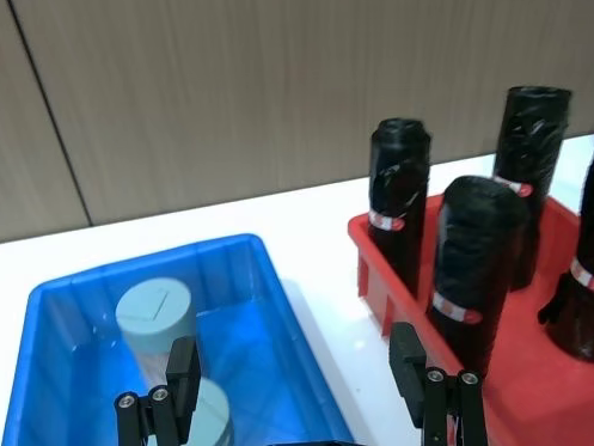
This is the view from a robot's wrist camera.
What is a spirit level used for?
A spirit level is used to check whether a surface is perfectly horizontal or vertical.

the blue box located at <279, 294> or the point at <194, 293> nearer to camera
the blue box located at <279, 294>

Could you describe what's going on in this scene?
Two plastic bins, one blue and one red, sit on a white surface in front of a wood-look panel. The blue one holds a couple of pale containers with grey-green tops, while the red one holds several upright items wrapped in black. Dark gripper fingers reach in from the bottom of the view.

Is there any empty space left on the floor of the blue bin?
Yes, part of the blue bin's floor is bare.

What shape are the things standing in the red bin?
They are roughly cylindrical, like upright tubes.

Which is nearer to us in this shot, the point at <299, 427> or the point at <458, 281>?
the point at <458, 281>

